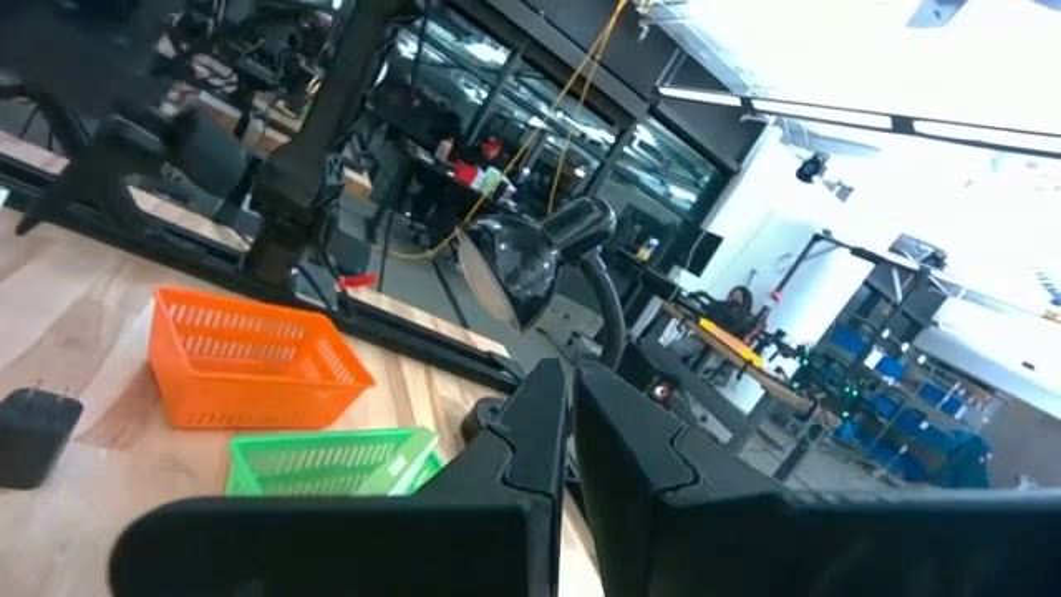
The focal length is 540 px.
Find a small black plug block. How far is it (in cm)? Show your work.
Location: (33, 435)
Edges: (42, 388), (42, 483)
Size in pixels = 483 - 388 = 95 px
Physical size: about 5.0 cm
Distance from the camera = focal length * physical size / size in pixels = 540 * 5.0 / 95 = 28.4 cm
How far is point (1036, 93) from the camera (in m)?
2.30
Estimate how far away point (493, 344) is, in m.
0.87
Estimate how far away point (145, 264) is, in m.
0.54
